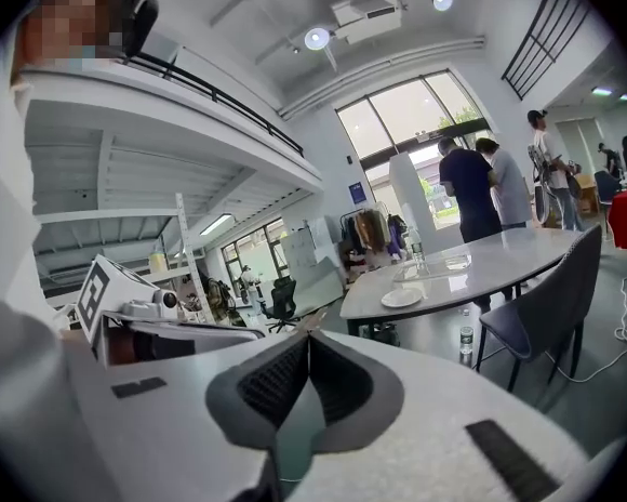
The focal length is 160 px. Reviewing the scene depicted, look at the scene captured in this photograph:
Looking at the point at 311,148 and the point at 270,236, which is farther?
the point at 270,236

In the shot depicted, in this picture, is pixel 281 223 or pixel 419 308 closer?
pixel 419 308

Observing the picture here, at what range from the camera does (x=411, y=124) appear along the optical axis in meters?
3.073

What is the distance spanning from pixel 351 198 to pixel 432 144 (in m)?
2.456

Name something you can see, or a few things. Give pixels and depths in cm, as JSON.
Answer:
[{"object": "plate", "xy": [401, 299], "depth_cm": 54.5}]

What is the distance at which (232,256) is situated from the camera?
533.4cm

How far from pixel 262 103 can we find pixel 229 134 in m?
2.692

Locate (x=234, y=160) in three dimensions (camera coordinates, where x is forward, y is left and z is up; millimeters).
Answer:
(1799, 1017, 1160)

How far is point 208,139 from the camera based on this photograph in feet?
4.232

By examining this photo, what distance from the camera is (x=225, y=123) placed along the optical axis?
1451 millimetres

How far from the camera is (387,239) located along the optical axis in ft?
10.297

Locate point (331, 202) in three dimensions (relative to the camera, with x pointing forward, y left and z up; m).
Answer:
(3.862, -0.438, 1.174)

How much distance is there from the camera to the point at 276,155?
2.329 m

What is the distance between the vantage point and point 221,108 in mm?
1314

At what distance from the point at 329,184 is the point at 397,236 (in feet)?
6.658

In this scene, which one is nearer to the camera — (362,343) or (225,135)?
(362,343)

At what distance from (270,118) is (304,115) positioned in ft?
4.146

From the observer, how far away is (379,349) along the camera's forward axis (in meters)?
0.073
